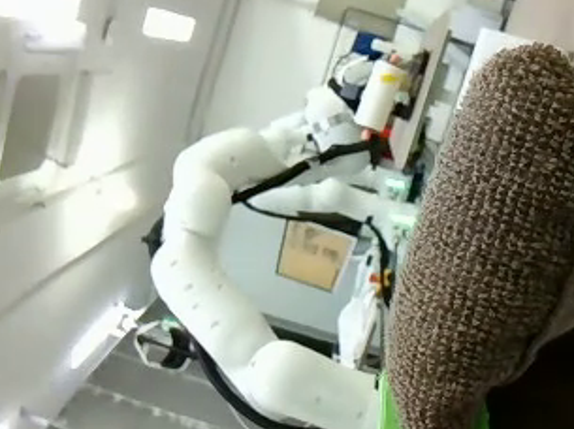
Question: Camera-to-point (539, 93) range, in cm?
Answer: Around 9.4 cm.

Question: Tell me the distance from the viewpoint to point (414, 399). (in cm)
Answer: I'd say 10.9 cm.

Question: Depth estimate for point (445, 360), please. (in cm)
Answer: That's 10.5 cm.

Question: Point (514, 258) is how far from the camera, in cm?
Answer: Somewhere near 9.8 cm.

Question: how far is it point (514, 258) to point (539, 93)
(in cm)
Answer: Around 2.5 cm.

